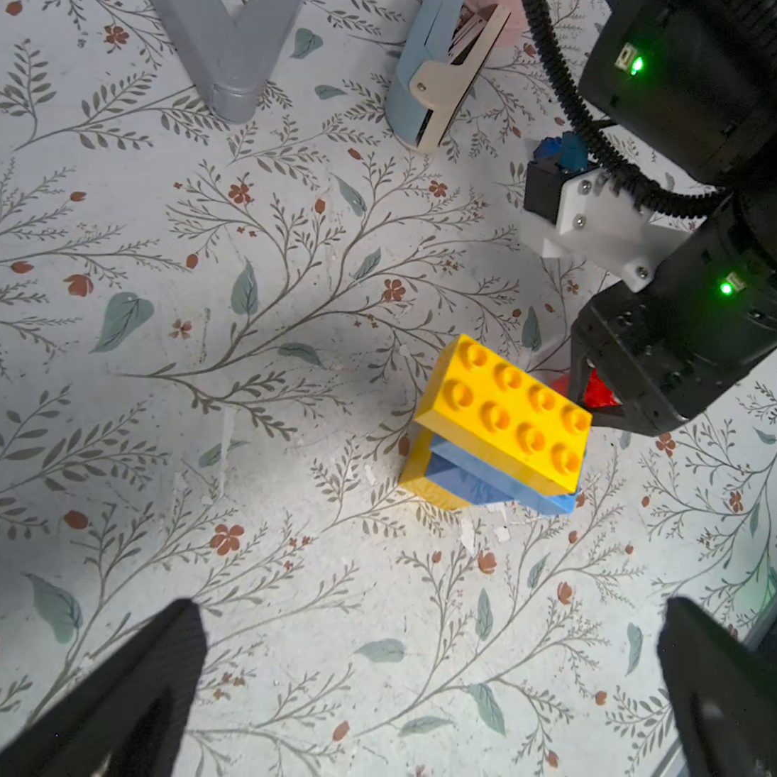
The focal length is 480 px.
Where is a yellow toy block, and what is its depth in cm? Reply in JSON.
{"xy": [487, 406], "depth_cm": 17.4}
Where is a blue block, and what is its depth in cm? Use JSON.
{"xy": [473, 462], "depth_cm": 19.4}
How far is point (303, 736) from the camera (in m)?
0.218
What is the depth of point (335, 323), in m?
0.287
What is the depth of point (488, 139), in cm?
39.2
